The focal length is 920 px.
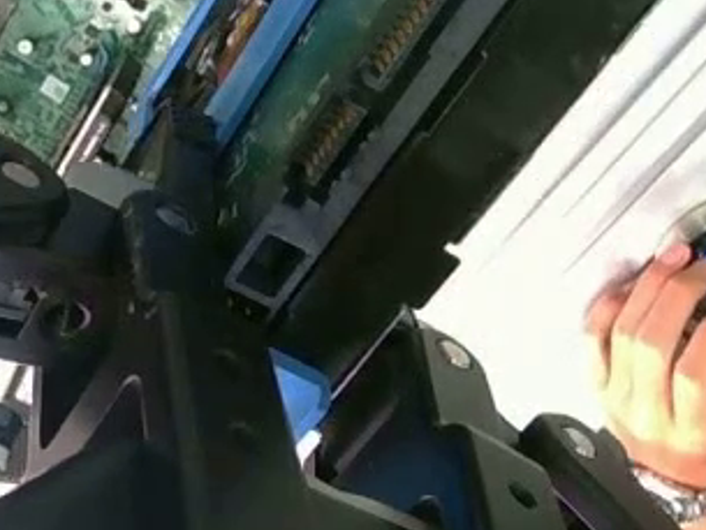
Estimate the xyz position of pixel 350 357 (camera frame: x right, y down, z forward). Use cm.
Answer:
(-0.1, 1.4, 13.7)

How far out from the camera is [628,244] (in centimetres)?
54.0

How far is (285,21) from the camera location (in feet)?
0.481

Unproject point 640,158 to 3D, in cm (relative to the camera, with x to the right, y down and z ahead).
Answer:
(14.9, -5.7, 51.3)

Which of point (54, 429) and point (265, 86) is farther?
point (265, 86)

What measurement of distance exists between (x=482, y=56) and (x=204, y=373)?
0.177ft

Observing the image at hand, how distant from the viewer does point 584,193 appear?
523mm

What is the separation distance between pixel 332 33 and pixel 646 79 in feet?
1.294

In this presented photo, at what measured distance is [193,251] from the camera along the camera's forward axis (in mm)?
117

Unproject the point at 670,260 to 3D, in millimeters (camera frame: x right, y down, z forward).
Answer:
(164, -3, 512)

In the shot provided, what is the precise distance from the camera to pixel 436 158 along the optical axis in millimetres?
122

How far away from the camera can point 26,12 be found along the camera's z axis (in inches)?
17.19

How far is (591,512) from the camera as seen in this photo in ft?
0.390

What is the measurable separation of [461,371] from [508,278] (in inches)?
16.74

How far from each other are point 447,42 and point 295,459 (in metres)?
0.056

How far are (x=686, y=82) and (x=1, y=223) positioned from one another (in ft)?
1.472

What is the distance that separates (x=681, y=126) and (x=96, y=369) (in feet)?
1.483

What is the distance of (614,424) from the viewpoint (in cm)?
56.7

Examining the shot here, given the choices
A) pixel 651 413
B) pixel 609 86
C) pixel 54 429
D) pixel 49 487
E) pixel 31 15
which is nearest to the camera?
pixel 49 487

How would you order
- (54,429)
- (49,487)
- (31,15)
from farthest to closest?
(31,15), (54,429), (49,487)

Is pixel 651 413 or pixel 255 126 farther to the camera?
pixel 651 413

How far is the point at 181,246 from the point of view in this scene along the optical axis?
11.7cm

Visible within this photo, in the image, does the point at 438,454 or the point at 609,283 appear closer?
the point at 438,454
